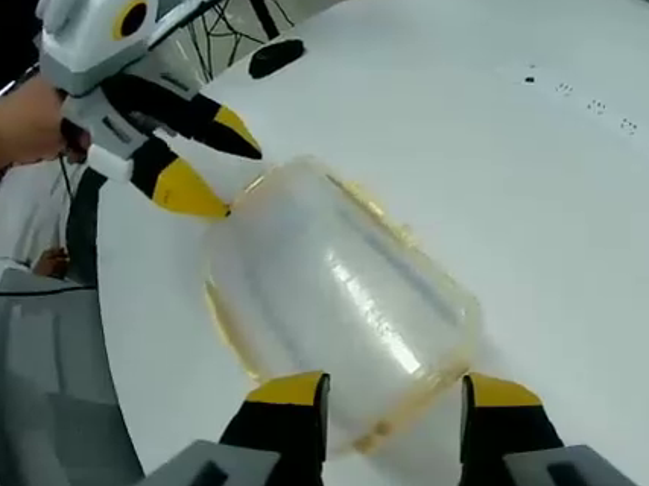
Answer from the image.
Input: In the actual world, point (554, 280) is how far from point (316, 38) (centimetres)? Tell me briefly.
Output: Roughly 53.0 centimeters.
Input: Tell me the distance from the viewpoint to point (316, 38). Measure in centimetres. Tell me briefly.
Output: About 48.7 centimeters from the camera.
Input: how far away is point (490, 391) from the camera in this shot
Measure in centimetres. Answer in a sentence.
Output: Point (490, 391) sits about 8.5 centimeters away.
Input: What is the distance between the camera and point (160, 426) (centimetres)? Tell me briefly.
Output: Maybe 24.6 centimeters.
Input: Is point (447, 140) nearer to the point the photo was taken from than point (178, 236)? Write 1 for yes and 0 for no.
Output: 1
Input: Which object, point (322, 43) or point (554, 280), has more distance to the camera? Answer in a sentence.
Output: Point (322, 43) is the more distant one.
